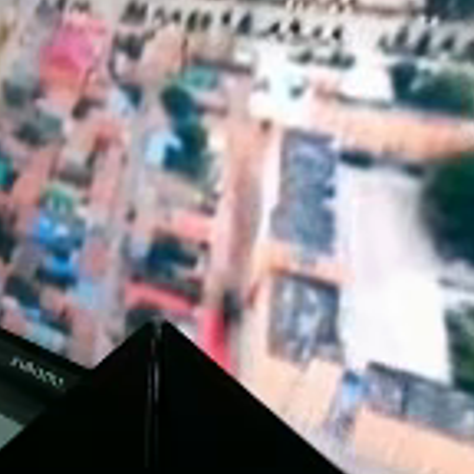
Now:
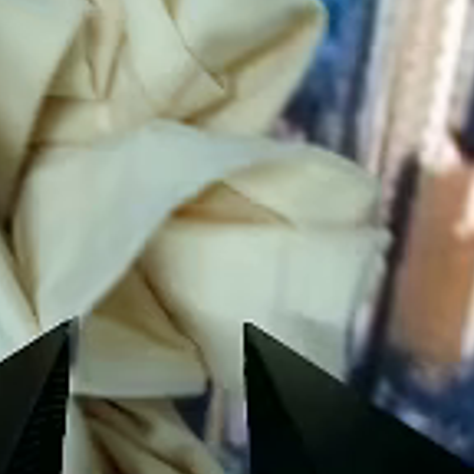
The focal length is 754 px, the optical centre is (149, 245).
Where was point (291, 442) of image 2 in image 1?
on the gripper
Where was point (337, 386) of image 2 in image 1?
on the gripper
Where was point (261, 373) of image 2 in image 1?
on the gripper
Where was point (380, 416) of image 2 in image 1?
on the gripper
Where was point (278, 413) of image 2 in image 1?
on the gripper
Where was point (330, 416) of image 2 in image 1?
on the gripper
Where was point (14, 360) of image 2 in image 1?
on the gripper
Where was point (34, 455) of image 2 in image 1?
on the gripper
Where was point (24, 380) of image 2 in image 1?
on the gripper
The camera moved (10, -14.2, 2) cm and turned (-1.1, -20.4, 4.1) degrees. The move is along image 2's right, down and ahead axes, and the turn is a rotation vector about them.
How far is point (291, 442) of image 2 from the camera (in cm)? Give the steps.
Same point in image 1: it moves with the camera, so can't triangulate
Depth ≈ 15.2 cm
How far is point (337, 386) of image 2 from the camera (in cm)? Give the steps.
Same point in image 1: it moves with the camera, so can't triangulate
Depth ≈ 15.8 cm
